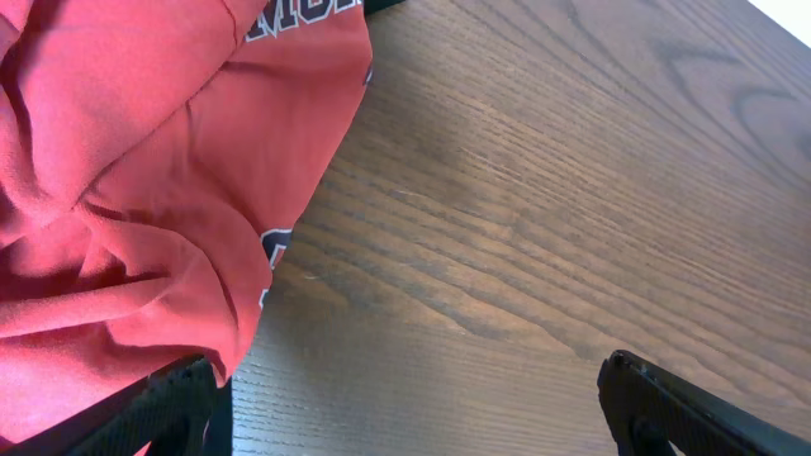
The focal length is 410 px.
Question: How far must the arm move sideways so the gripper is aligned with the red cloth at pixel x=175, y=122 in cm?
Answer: Seen from the wrist camera, the red cloth at pixel x=175, y=122 is offset from the fingertips by 9.0 cm left.

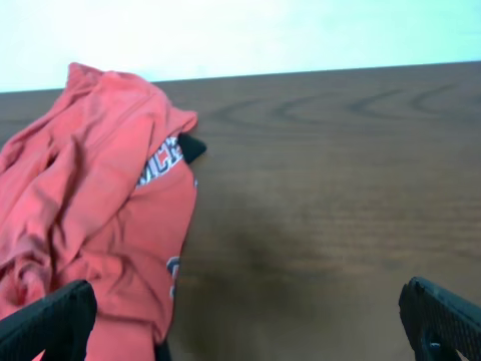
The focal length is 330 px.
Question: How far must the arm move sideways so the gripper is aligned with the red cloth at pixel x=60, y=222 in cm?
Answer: Seen from the wrist camera, the red cloth at pixel x=60, y=222 is offset from the fingertips by 17.1 cm left.

